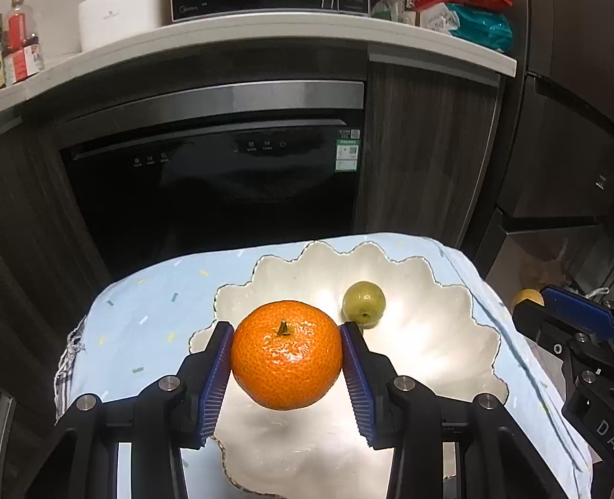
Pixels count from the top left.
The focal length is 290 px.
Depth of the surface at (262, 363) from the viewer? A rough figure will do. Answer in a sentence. It's 9 cm away.
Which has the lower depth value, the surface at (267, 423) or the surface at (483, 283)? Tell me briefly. the surface at (267, 423)
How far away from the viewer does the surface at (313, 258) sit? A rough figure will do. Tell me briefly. 33 cm.
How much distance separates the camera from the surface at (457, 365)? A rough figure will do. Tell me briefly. Maybe 25 cm.
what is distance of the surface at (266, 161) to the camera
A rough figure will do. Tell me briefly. About 51 cm.
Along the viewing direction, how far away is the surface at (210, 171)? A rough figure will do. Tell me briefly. Close to 50 cm.
